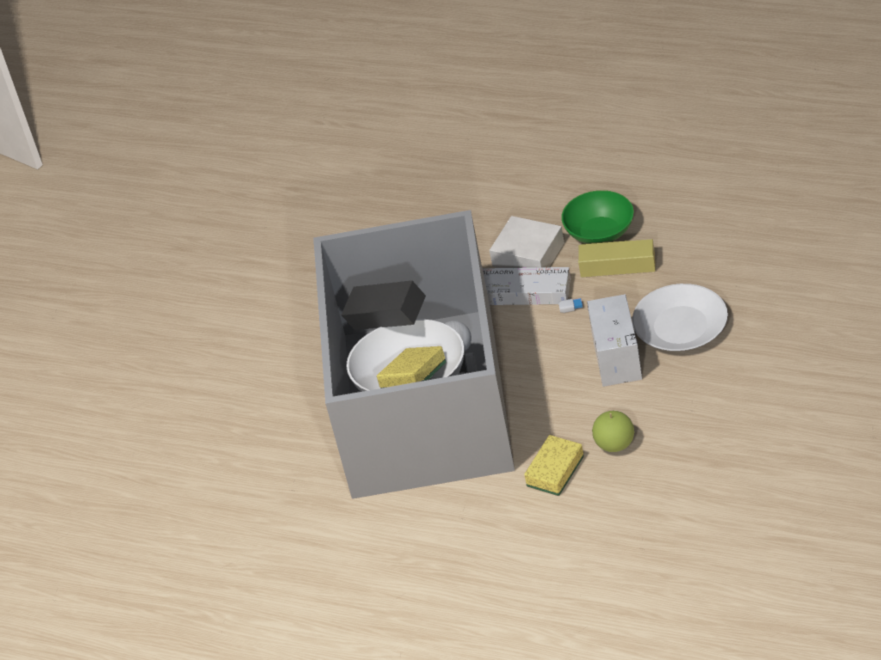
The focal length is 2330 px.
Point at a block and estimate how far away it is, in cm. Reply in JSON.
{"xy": [384, 305], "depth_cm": 367.3}
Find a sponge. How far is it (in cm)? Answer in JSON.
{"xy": [412, 366], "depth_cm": 362.0}
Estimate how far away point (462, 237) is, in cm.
380.1
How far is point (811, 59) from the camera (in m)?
4.260
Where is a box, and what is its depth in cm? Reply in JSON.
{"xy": [526, 285], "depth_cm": 390.9}
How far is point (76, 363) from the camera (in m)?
3.987
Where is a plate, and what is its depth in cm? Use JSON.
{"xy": [680, 317], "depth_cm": 383.4}
